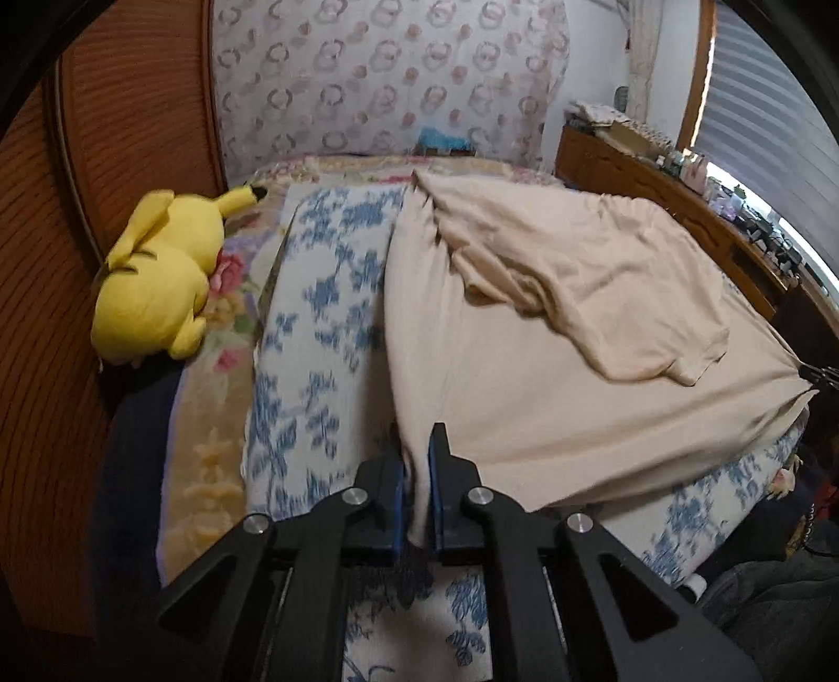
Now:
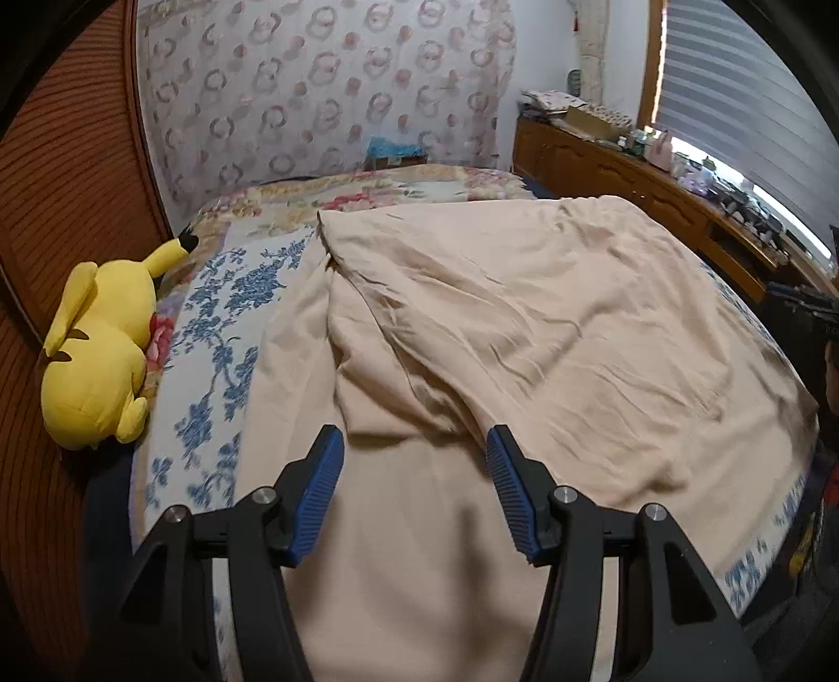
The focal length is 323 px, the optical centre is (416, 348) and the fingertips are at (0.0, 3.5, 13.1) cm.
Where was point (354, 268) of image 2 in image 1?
[455, 209]
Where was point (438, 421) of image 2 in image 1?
[526, 297]
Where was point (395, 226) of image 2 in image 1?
[479, 190]
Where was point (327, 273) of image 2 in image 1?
[433, 210]
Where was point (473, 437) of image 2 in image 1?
[549, 310]
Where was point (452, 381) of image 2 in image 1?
[539, 273]
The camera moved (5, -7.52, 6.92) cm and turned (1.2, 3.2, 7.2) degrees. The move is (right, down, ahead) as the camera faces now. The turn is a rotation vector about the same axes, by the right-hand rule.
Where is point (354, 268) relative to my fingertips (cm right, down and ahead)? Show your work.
Match in image 1: (455, 209)
Lens distortion: small
Without the rotation = (455, 209) rotated by (-1.2, -3.2, -7.2) degrees = (420, 215)
Disparity in x = 420 - 354 = 66 px
Pixels from centre = 420 - 416 = 4 px
Depth = (focal length * move right - pixels from centre * move ahead) / disparity = (323 * 5 - 4 * 6.92) / 66 = (1615 - 27.68) / 66 = 1587.32 / 66 = 24.1 cm
Right of the camera ≈ -4.8 cm
Down from the camera ≈ -6.2 cm
Offset = (right, down, depth) - fingertips = (-4.8, -6.2, 24.1) - (0.0, 3.5, 13.1) = (-4.8, -9.7, 11.0) cm
Is that point where the fingertips would close? no
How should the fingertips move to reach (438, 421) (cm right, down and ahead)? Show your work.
Match in image 1: (526, 297)
Lens distortion: small
Without the rotation = (526, 297) rotated by (-1.2, -3.2, -7.2) degrees = (499, 293)
Disparity in y = 293 - 421 = -128 px
Pixels from centre = 293 - 348 = -55 px
Depth = (focal length * move down - pixels from centre * move ahead) / disparity = (323 * (-7.52) - (-55) * 6.92) / (-128) = (-2428.96 - (-380.6)) / (-128) = -2048.36 / (-128) = 16.0 cm
Right of the camera = (x - centre x) * depth / focal length = (438 - 416) * 16.0 / 323 = 1.1 cm
Down from the camera = (y - centre y) * depth / focal length = (421 - 348) * 16.0 / 323 = 3.6 cm
Offset = (right, down, depth) - fingertips = (1.1, 3.6, 16.0) - (0.0, 3.5, 13.1) = (1.1, 0.1, 2.9) cm
Is that point where the fingertips would close? no
